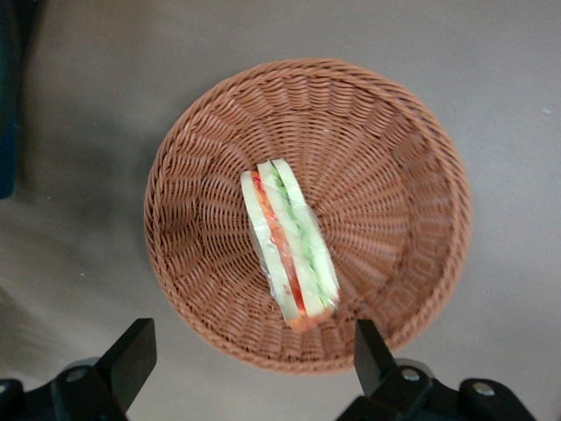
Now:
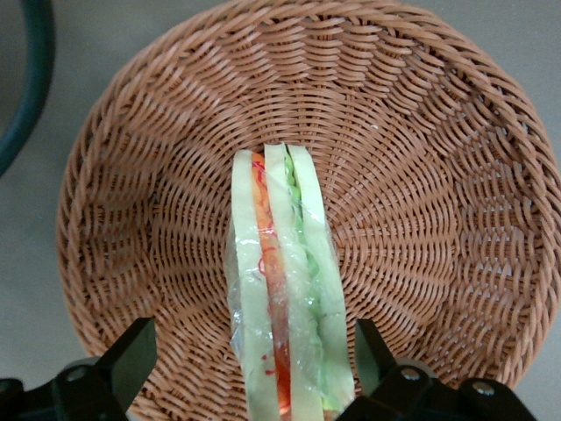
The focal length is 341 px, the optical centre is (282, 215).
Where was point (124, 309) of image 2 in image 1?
[199, 292]
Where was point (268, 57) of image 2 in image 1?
[244, 109]
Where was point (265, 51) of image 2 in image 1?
[240, 107]
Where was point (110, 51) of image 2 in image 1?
[144, 131]
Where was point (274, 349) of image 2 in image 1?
[289, 281]
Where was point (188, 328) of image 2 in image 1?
[243, 296]
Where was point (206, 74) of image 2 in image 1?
[209, 132]
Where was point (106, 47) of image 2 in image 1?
[140, 129]
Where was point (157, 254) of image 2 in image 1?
[210, 253]
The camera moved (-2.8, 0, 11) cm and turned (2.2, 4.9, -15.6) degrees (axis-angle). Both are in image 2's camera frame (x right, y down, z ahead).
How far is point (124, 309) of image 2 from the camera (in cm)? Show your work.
Match in image 1: (199, 292)
Lens distortion: small
Without the rotation = (199, 292) rotated by (-2.2, -4.9, 15.6) degrees = (147, 278)
Disparity in y = 278 - 309 = -31 px
Pixels from centre = 278 - 215 = 63 px
Depth = (focal length * move down - pixels from centre * move ahead) / disparity = (341 * 0 - 63 * 11) / (-31) = (0 - 693) / (-31) = -693 / (-31) = 22.4 cm
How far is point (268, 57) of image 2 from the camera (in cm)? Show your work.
Match in image 1: (244, 109)
Lens distortion: small
Without the rotation = (244, 109) rotated by (-2.2, -4.9, 15.6) degrees = (243, 112)
Disparity in y = 112 - 57 = 55 px
Pixels from centre = 112 - 215 = -103 px
Depth = (focal length * move down - pixels from centre * move ahead) / disparity = (341 * 0 - (-103) * 11) / 55 = (0 - (-1133)) / 55 = 1133 / 55 = 20.6 cm
